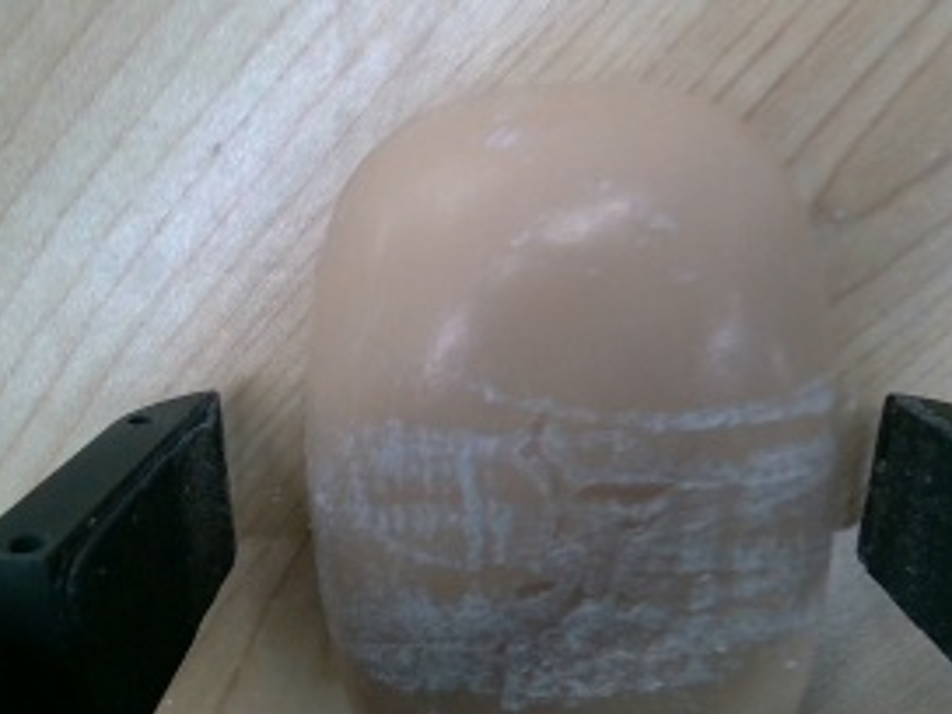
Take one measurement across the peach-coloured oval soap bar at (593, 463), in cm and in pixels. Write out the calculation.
Real size ≈ 5.3 cm
Edge pixels: (309, 463), (831, 463)
Size in pixels = 831 − 309 = 522 px
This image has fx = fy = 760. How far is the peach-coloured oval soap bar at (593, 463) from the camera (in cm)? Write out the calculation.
Distance from the camera = focal length × real size / size in pixels = 760 × 5.3 / 522 = 7.7 cm
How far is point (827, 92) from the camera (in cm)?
8.9
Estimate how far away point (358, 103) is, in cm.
9.0
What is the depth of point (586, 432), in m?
0.07
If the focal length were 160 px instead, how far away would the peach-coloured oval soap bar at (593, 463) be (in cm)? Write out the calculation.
Distance from the camera = focal length × real size / size in pixels = 160 × 5.3 / 522 = 1.6 cm
